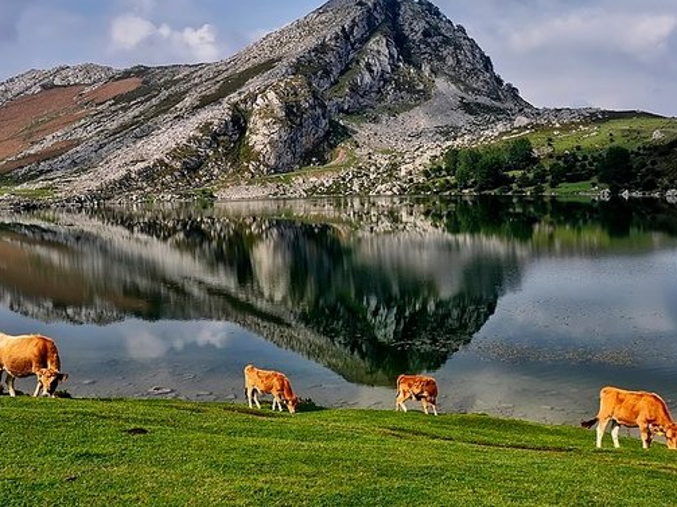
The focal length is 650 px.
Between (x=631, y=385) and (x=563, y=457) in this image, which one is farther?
(x=631, y=385)

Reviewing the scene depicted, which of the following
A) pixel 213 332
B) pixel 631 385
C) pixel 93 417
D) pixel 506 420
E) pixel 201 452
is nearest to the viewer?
pixel 201 452

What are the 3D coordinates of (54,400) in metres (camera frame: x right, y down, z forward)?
(-12.79, 6.63, 29.83)

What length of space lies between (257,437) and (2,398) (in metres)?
11.9

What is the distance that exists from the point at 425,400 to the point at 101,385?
2938 cm

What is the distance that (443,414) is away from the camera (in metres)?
39.6

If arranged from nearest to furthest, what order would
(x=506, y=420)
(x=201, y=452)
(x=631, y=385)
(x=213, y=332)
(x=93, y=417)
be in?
(x=201, y=452)
(x=93, y=417)
(x=506, y=420)
(x=631, y=385)
(x=213, y=332)

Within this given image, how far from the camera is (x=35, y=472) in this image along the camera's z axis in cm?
1913

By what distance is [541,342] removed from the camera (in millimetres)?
64455

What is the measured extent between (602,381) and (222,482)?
41.7m

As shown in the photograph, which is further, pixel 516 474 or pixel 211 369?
pixel 211 369

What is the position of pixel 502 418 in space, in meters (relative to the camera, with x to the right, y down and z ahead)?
(10.14, 10.24, 39.93)

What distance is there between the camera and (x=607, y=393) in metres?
28.5

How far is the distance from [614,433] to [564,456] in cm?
398

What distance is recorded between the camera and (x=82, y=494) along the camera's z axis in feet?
57.9

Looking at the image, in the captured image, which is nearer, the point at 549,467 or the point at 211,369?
the point at 549,467

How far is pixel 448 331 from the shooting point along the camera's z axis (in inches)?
2765

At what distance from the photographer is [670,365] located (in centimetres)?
5568

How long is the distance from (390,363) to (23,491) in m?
46.2

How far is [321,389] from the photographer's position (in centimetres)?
5459

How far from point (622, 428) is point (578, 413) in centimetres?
317

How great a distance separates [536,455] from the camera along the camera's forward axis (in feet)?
87.2

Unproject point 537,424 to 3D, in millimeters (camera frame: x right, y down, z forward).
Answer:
(12015, 10328, 38927)
